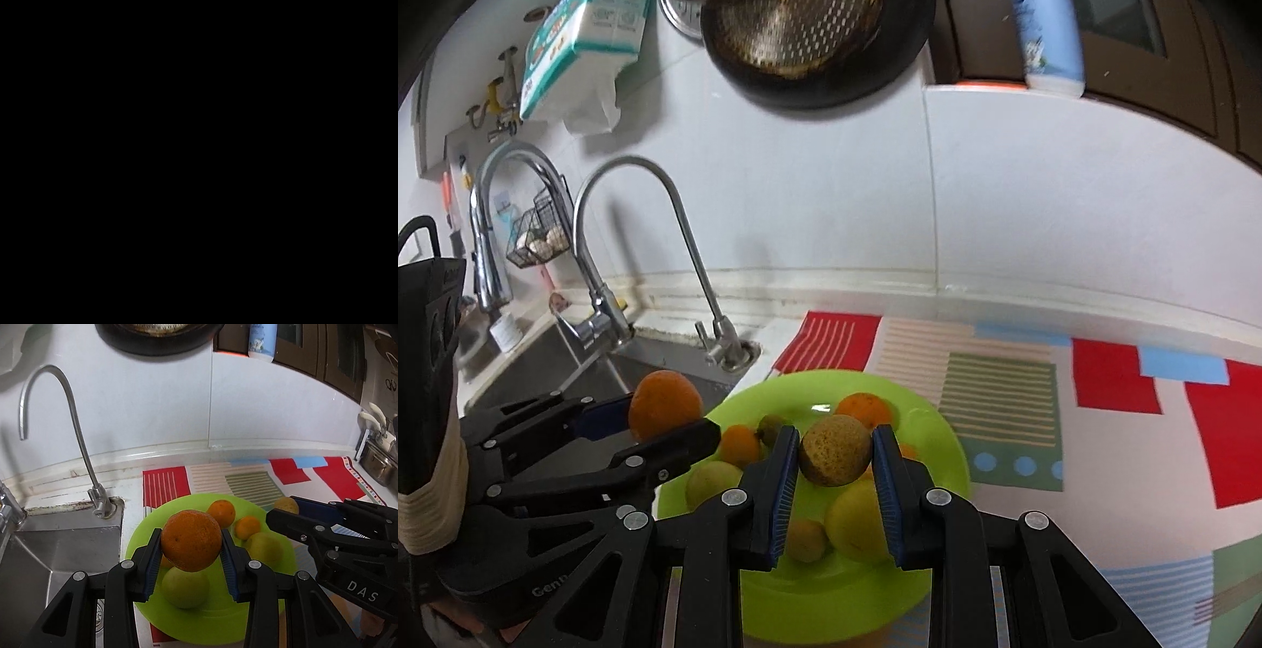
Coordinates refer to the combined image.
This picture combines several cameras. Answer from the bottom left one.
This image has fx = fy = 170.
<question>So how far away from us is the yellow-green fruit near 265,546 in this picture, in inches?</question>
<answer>6.7 inches</answer>
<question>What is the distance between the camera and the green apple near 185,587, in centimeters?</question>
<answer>13.5 centimeters</answer>
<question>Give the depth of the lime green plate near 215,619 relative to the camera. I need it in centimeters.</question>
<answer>13.7 centimeters</answer>
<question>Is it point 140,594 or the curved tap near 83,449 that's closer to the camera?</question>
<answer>Point 140,594</answer>
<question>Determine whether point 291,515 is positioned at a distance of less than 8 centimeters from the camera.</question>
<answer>No</answer>
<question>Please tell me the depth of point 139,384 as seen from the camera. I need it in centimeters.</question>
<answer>24.3 centimeters</answer>
